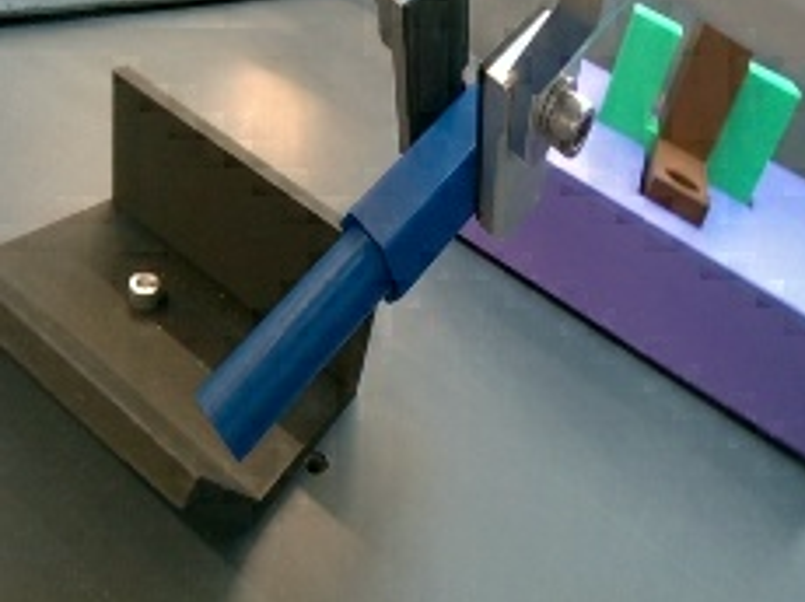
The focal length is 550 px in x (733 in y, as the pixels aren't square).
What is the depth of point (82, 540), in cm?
14.0
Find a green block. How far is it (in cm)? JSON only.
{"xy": [645, 57], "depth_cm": 33.3}
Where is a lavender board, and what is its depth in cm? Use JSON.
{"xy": [764, 309], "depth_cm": 25.4}
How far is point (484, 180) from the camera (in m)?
0.126
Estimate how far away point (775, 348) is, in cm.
25.7
